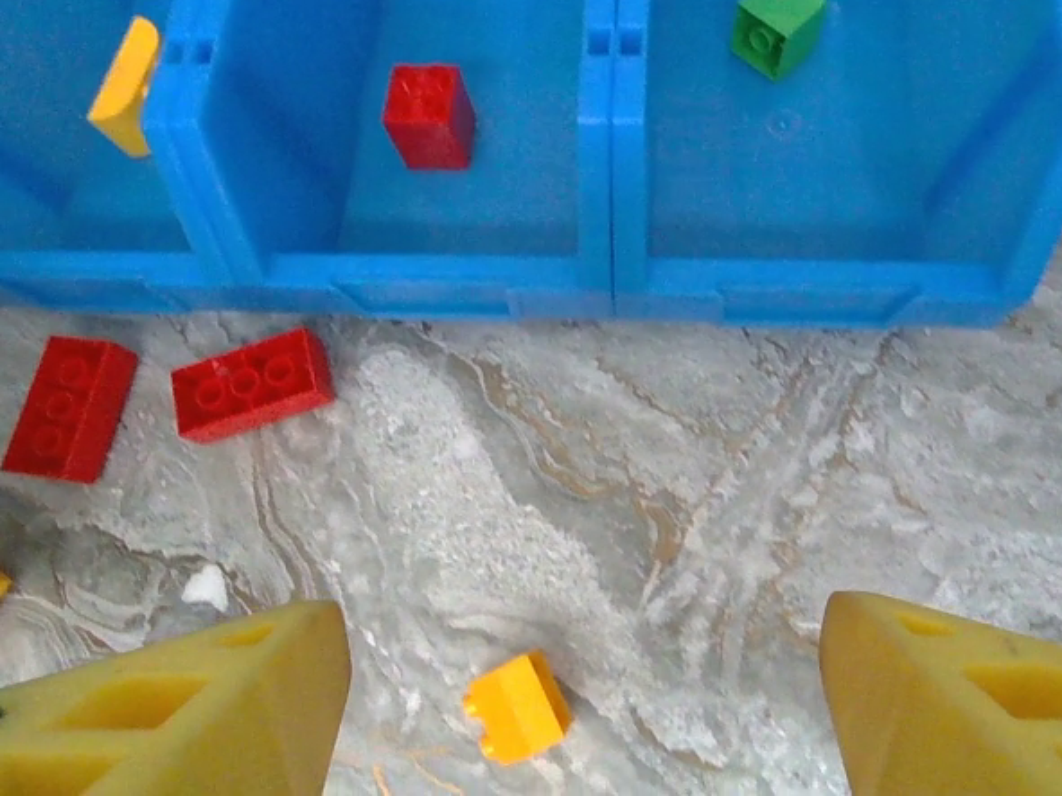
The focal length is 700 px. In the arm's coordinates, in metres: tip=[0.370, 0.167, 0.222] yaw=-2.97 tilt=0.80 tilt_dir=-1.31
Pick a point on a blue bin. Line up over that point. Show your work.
Blue bin: at (602, 275)
Going straight down, the gripper lands at: (633, 628)
Gap right in the picture ≈ -0.004 m
Gap up in the picture ≈ 0.124 m
Picture right, in the arm's axes = (cos(yaw), sin(yaw)) = (cos(-2.97), sin(-2.97)) = (-0.985, -0.171)
Picture up, in the arm's axes = (-sin(yaw), cos(yaw)) = (0.171, -0.985)
Move = gap right · picture right + gap up · picture up = -0.004 · (-0.985, -0.171) + 0.124 · (0.171, -0.985) = (0.025, -0.121) m
New position = tip + move = (0.370, 0.167) + (0.025, -0.121) = (0.395, 0.046) m
Distance to move = √(0.025² + (-0.121)²) = 0.124 m
Lined up before moving (within 0.02 m)? 0.124 ≥ 0.02, so no
